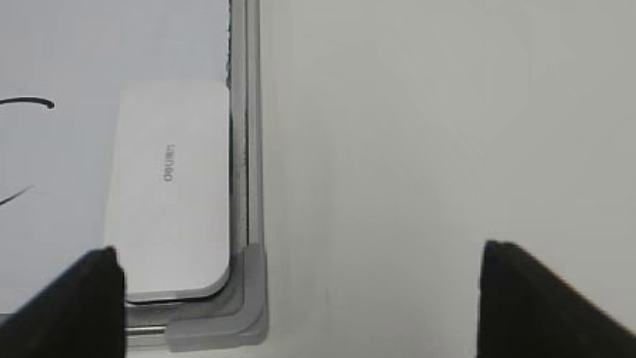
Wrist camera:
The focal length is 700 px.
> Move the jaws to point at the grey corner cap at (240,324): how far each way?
left 0.025 meters; down 0.143 meters
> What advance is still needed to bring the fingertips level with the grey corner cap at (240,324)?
0.172 meters
